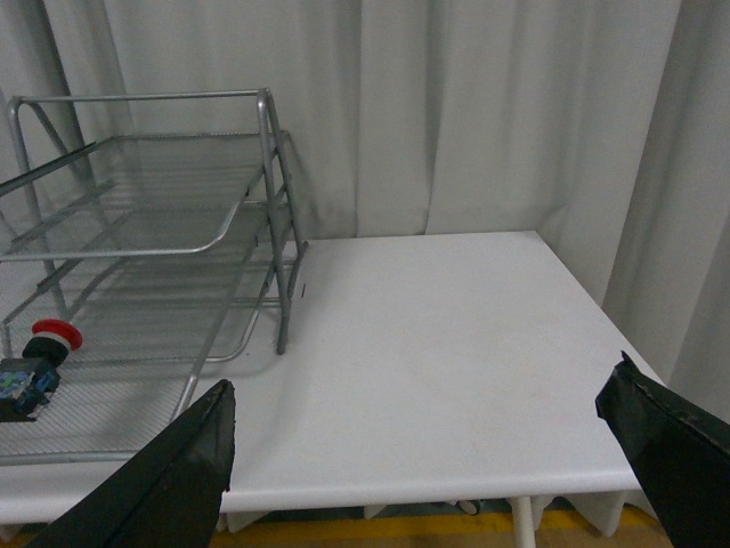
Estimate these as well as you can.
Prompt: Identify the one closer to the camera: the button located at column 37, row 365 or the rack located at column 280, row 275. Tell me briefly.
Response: Closer: the button

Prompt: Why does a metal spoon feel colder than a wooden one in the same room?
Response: Metal conducts heat away from your hand faster than wood does.

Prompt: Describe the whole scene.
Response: A white table stands in front of pale curtains, with a tiered metal mesh rack on its left side. A red-topped push button attached to a dark block sits on a lower shelf of the rack, and the rest of the tabletop is mostly clear. Two black gripper fingers reach in from the lower corners.

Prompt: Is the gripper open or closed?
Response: It is open.

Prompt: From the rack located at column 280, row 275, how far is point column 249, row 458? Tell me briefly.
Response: About 22.0 centimetres, straight-line.

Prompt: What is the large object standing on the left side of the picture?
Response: It is a grey metal rack with mesh shelves.

